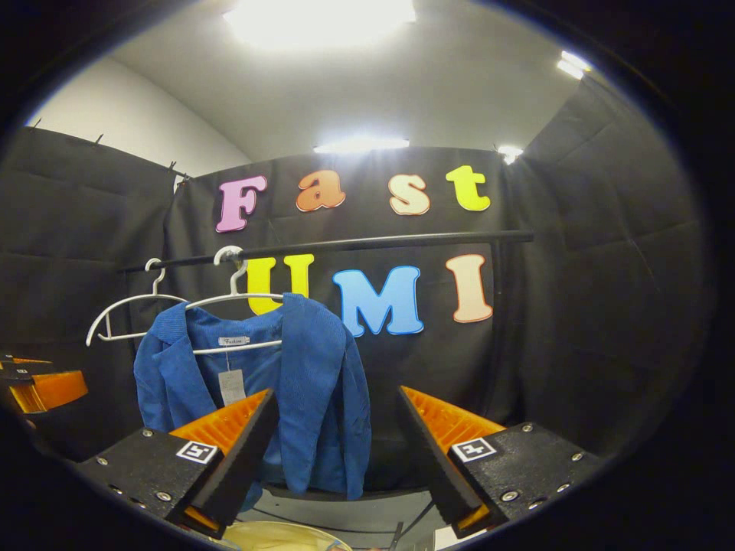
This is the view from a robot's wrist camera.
- the point at x=449, y=202 camera depth: 1001 millimetres
- the black rail at pixel x=381, y=243 depth (from camera): 312 millimetres
- range the point at x=202, y=291 to the blue jacket at pixel x=305, y=383: 856 millimetres
- depth reading for the point at x=202, y=291: 911 millimetres
